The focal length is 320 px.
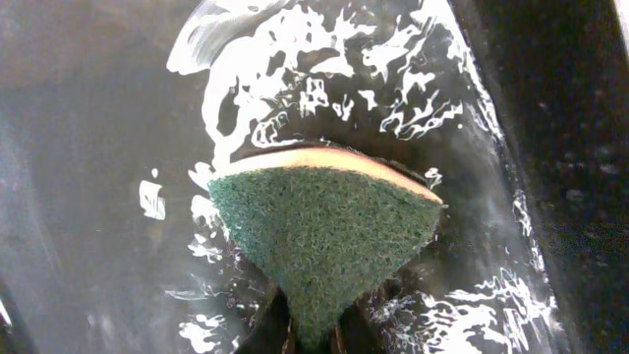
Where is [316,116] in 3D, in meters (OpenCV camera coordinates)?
(0.002, -0.018, 0.097)

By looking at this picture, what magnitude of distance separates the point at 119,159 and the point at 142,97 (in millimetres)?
21

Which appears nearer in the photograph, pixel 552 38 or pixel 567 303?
pixel 552 38

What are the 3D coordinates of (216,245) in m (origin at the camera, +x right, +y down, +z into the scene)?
(-0.031, 0.023, 0.104)

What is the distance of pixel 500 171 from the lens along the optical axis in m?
0.094

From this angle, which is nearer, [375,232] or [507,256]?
[375,232]

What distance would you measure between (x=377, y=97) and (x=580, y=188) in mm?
54

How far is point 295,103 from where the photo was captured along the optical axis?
97 mm

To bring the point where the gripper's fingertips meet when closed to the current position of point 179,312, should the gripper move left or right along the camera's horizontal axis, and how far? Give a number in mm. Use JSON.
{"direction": "left", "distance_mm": 45}

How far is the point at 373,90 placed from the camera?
95mm

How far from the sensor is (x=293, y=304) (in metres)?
0.078

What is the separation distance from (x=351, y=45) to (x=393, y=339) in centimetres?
9.4

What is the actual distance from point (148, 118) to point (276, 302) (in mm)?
69

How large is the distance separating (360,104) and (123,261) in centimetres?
9.3

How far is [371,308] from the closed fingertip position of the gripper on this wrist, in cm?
2.3

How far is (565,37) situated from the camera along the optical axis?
0.205 feet

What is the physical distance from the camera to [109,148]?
0.102 meters

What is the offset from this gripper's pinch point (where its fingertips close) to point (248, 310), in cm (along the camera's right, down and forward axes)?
(-2.1, 1.0, 1.1)

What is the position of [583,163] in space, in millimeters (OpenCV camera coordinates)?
(59, -3, 69)

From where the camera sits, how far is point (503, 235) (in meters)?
0.097

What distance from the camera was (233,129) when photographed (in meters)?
0.099

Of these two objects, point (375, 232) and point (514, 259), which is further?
point (514, 259)

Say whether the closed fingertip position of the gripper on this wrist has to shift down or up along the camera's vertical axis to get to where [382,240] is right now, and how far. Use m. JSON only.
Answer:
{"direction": "up", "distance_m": 0.019}

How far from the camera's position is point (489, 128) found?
0.092m

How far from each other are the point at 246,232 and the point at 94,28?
0.079 m
